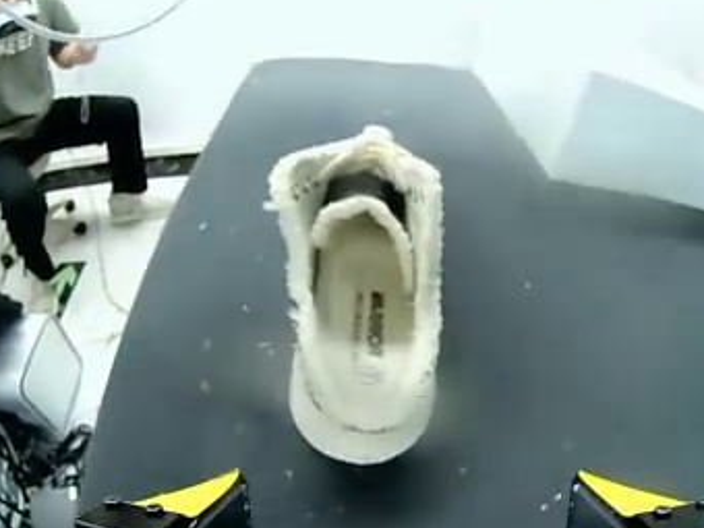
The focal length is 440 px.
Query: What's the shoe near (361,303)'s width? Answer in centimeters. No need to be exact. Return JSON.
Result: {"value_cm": 8}
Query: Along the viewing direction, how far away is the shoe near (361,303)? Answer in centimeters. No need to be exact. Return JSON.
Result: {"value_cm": 27}
